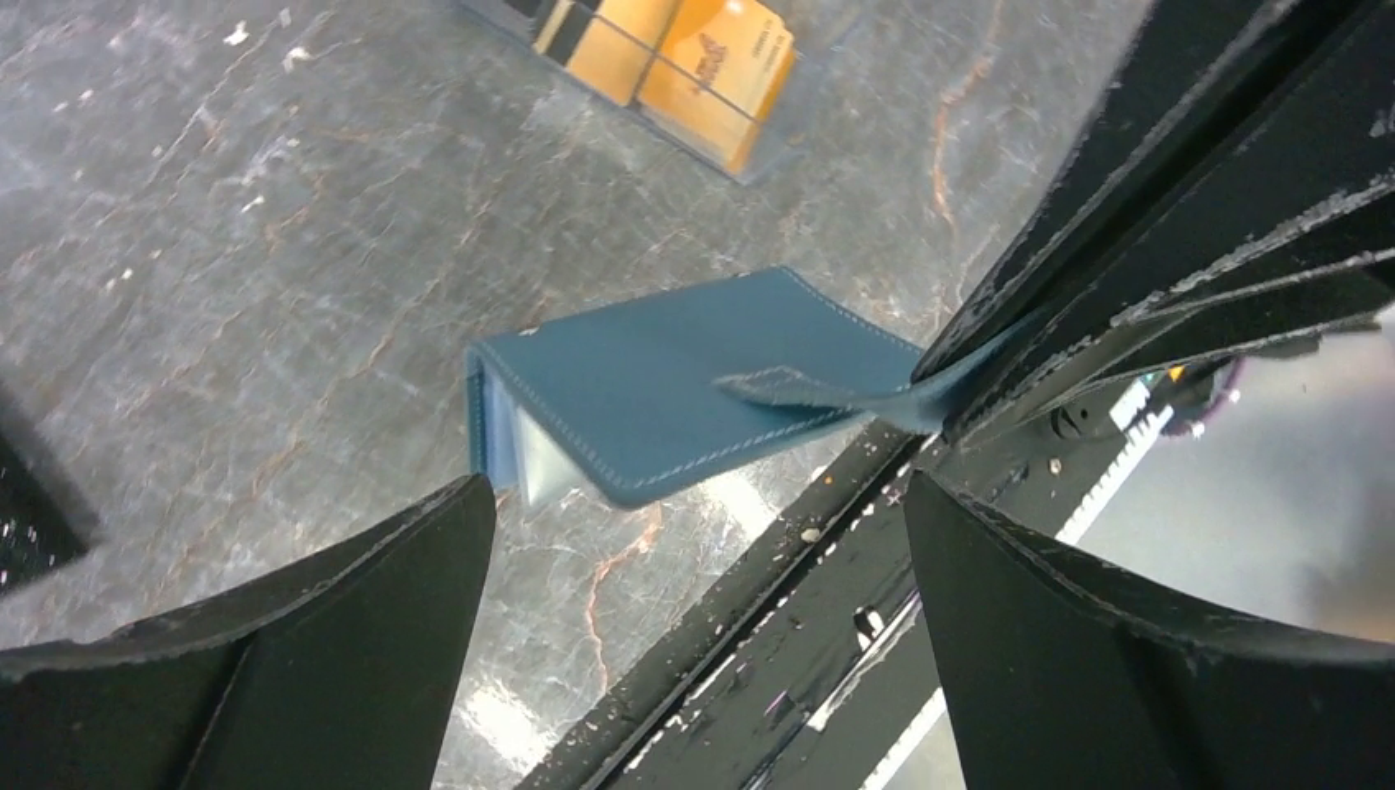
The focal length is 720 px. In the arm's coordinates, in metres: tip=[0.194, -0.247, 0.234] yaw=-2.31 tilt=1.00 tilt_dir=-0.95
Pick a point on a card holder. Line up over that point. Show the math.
Card holder: at (660, 387)
Where the gripper would land: (699, 485)
Error right in the image ≈ -0.003 m
Error up in the image ≈ 0.022 m
Image right, in the arm's axes = (cos(yaw), sin(yaw)) = (cos(-2.31), sin(-2.31)) = (-0.674, -0.739)
Image up, in the arm's axes = (-sin(yaw), cos(yaw)) = (0.739, -0.674)
Move = error right × image right + error up × image up = -0.003 × (-0.674, -0.739) + 0.022 × (0.739, -0.674) = (0.018, -0.013) m
Target = tip + move = (0.194, -0.247) + (0.018, -0.013) = (0.212, -0.260) m
Distance to move = √(0.018² + (-0.013)²) = 0.022 m
Lined up to begin with (within 0.02 m)? 0.022 ≥ 0.02, so no
